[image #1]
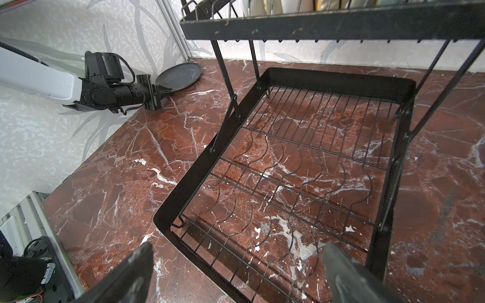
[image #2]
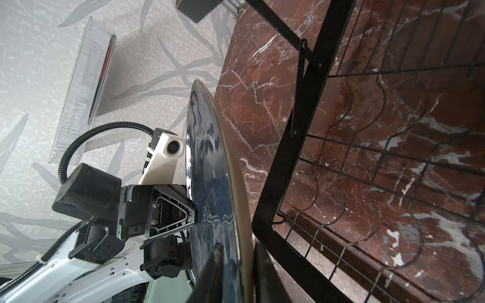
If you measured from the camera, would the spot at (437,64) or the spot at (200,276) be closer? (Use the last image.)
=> The spot at (200,276) is the nearer one.
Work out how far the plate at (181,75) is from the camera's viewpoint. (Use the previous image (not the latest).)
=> Close to 67.8 centimeters.
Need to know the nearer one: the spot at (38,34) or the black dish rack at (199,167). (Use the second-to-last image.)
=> The closer one is the black dish rack at (199,167).
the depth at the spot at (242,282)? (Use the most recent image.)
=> Looks like 7.0 centimeters.
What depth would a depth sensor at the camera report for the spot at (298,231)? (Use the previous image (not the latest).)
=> 27.4 centimeters.
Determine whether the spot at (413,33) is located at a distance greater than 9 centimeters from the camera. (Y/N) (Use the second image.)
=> Y
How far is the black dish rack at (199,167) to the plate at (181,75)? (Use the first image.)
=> The distance is about 49.3 centimeters.
